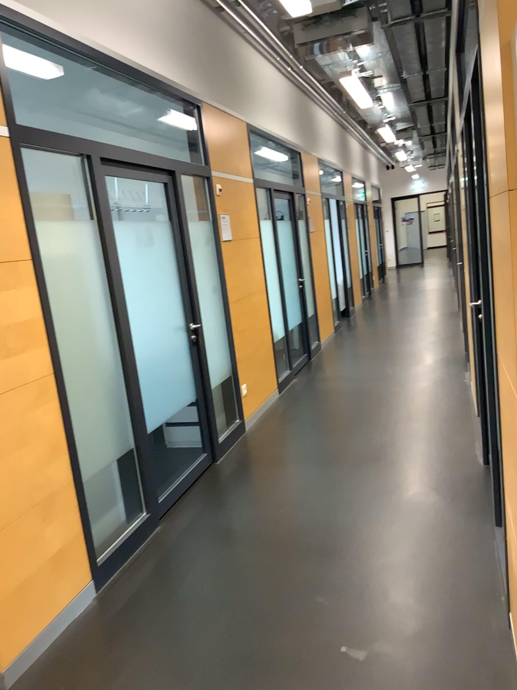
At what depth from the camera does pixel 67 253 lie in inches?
109

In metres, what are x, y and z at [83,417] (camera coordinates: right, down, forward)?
(-0.85, 0.39, 2.79)

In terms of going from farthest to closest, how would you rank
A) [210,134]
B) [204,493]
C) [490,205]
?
[210,134] → [204,493] → [490,205]

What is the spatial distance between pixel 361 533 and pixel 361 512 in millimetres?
228

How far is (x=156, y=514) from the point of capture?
10.9ft

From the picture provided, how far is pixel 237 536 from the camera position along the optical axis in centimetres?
304

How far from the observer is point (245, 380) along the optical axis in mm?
4816

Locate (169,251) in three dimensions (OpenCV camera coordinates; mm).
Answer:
(-577, -571, 3781)

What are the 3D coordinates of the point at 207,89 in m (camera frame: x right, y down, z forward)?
(-0.39, -1.94, 4.48)

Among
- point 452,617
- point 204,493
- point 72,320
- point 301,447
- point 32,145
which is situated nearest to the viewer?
point 452,617

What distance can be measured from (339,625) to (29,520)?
1305 millimetres

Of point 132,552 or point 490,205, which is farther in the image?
point 132,552

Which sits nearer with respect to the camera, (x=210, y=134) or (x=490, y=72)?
(x=490, y=72)

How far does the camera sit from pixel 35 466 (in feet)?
7.77

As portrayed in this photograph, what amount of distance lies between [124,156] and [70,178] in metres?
0.42

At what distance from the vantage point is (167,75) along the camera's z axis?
377 cm

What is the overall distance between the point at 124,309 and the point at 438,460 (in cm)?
217

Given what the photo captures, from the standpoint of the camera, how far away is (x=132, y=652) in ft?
7.40

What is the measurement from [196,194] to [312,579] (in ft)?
9.12

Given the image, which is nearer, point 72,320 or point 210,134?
point 72,320

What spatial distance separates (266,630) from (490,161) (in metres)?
1.92

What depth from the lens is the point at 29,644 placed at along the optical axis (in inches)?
90.0

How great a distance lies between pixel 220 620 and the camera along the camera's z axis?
2381 mm
